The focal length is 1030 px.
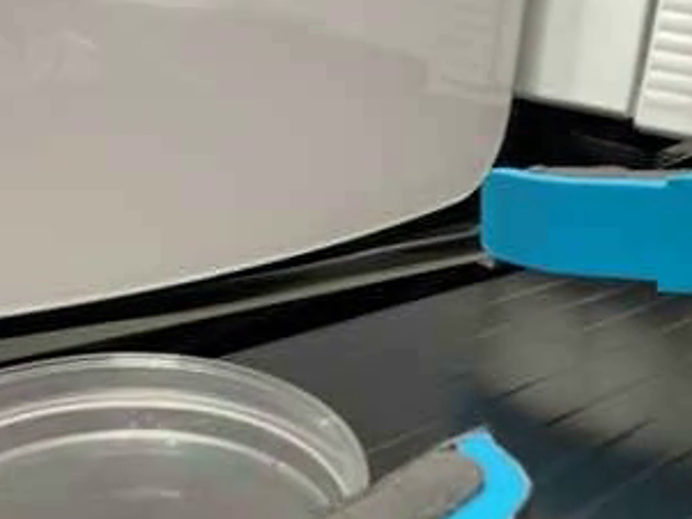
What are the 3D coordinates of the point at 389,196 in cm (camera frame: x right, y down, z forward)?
(1.5, -2.2, 36.6)

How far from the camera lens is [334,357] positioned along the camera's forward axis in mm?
283

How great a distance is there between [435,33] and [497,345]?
4.60 inches

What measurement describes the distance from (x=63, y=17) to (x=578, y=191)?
136 millimetres

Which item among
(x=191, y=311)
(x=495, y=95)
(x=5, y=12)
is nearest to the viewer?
(x=5, y=12)

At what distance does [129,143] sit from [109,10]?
0.111 feet

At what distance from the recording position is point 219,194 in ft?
1.009

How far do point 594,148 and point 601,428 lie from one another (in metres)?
0.199

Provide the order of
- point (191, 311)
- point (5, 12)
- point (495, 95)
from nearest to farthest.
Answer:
1. point (5, 12)
2. point (191, 311)
3. point (495, 95)

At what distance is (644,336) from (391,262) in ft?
0.317

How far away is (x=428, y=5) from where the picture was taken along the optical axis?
0.348 metres

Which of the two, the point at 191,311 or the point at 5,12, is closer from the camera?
the point at 5,12

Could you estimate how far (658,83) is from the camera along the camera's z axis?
402 mm

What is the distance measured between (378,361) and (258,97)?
8.5 cm

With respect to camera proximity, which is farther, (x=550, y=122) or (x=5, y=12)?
(x=550, y=122)

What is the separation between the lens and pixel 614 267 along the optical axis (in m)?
0.275

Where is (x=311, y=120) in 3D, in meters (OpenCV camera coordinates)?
(-0.010, -0.043, 0.325)

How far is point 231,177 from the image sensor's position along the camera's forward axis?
0.309 meters

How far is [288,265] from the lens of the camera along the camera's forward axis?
0.344 m

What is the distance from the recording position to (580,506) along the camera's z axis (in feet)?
0.720

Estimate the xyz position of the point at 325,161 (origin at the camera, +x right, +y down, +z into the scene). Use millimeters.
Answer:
(-6, -31, 336)

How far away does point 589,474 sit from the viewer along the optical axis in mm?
233

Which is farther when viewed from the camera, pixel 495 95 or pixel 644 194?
pixel 495 95
